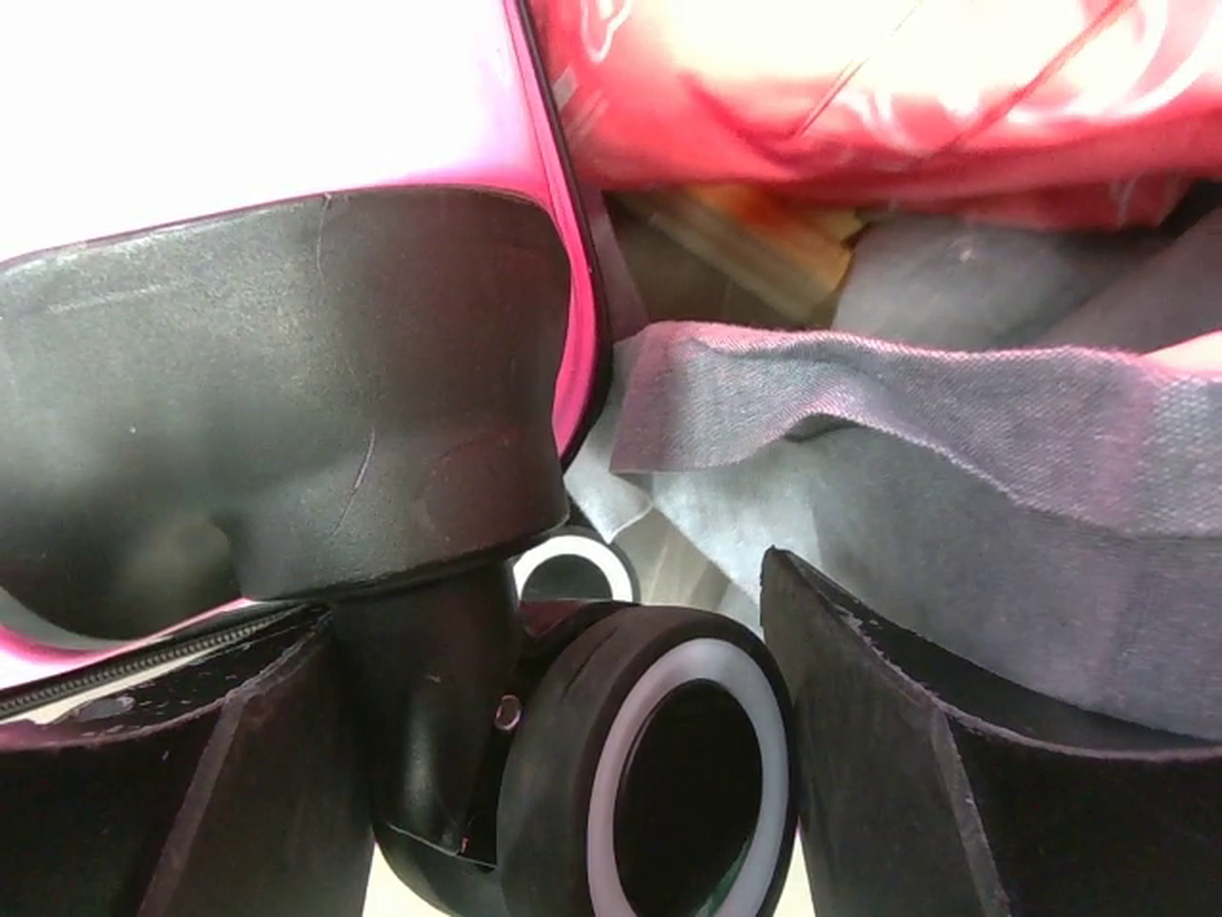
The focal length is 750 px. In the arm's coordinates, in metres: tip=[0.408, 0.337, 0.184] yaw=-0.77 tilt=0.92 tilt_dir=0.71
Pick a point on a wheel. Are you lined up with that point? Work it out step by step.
Wheel: at (669, 765)
Where the gripper would land, going straight down: (602, 563)
Offset right in the image ~ 0.004 m
Offset up in the image ~ -0.023 m
Image right, in the arm's axes = (cos(yaw), sin(yaw)) = (cos(-0.77), sin(-0.77)) = (0.718, -0.696)
Image up, in the arm's axes = (-sin(yaw), cos(yaw)) = (0.696, 0.718)
Move = offset right * image right + offset up * image up = 0.004 * (0.718, -0.696) + (-0.023) * (0.696, 0.718) = (-0.013, -0.019) m
New position = tip + move = (0.408, 0.337) + (-0.013, -0.019) = (0.395, 0.318) m
Distance to move = sqrt((-0.013)**2 + (-0.019)**2) = 0.023 m
Lined up (within 0.02 m)? 0.023 >= 0.02, so no
